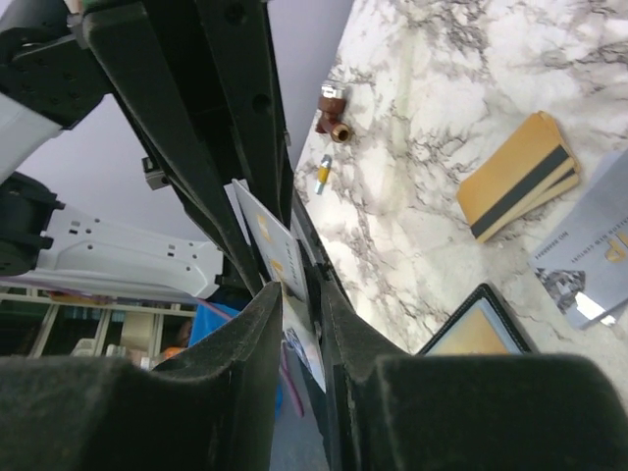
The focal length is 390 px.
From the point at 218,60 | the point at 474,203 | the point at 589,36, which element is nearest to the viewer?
the point at 218,60

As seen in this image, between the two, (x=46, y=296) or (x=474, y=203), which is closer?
(x=474, y=203)

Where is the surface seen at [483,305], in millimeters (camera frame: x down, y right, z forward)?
(48, 117, 270)

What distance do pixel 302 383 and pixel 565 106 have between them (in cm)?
45.6

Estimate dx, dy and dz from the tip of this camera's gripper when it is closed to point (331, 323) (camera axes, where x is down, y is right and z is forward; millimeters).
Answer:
(2, 10, -50)

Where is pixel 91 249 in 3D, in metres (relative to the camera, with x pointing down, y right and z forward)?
(0.013, -0.246, 0.418)

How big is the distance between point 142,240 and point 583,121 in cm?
43.7

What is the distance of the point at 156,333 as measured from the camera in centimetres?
273.0

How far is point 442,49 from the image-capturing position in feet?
1.24

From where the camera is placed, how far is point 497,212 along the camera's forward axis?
27.8 cm

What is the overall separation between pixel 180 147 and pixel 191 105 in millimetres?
18

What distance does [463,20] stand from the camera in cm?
35.5

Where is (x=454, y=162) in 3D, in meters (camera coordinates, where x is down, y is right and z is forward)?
(-0.066, 0.121, 0.335)

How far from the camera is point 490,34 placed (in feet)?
1.05

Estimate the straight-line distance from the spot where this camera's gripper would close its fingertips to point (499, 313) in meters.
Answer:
0.17

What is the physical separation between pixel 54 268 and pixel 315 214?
0.35 m

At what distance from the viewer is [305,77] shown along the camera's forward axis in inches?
27.38

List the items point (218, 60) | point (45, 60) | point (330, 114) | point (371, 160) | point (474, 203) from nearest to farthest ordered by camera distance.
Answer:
point (218, 60) < point (45, 60) < point (474, 203) < point (371, 160) < point (330, 114)

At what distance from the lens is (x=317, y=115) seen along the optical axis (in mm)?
672

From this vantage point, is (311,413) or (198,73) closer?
(198,73)

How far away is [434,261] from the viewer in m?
0.34

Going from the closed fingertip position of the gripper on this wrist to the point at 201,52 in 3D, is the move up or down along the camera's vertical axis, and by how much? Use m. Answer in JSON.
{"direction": "up", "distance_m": 0.088}

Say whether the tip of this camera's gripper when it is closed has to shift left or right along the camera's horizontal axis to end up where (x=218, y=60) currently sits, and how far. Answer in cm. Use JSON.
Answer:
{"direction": "left", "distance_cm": 2.9}

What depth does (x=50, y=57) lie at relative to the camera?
0.669ft

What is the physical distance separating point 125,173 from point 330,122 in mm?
412

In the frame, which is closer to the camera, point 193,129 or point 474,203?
point 193,129

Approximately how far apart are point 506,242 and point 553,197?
4.5 centimetres
